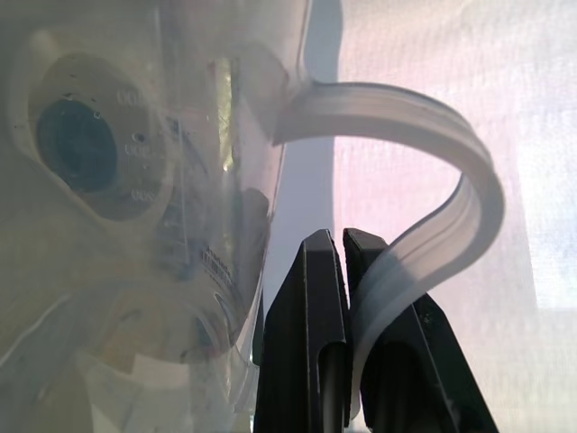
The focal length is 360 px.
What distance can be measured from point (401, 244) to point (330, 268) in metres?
0.02

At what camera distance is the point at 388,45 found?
179 millimetres

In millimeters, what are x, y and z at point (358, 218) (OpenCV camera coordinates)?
(32, 0, 156)

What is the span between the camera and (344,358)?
2.64 inches

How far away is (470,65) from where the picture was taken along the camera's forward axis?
164 millimetres

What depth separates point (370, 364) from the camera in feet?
0.25

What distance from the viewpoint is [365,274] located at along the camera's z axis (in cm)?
7.3

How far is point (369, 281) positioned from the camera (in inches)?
2.80

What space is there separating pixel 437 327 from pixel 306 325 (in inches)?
0.90

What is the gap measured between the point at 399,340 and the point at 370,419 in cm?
2.7

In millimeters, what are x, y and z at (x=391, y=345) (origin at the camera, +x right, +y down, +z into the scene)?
(19, 23, 63)

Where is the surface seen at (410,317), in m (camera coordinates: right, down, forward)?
(0.022, 0.018, 0.063)

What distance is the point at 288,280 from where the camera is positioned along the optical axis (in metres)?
0.07

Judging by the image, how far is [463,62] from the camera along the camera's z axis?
0.17 m

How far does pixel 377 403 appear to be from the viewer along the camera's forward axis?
0.07 metres

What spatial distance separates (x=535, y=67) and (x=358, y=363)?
0.509 ft

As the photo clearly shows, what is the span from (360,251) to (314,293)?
0.01 meters
